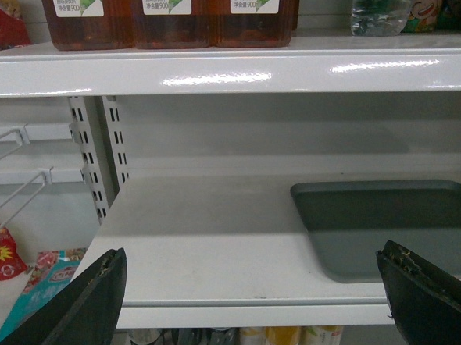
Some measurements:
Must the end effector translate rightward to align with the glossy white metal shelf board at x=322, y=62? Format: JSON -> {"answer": true}
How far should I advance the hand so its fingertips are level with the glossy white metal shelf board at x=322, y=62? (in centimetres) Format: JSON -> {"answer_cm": 16.6}
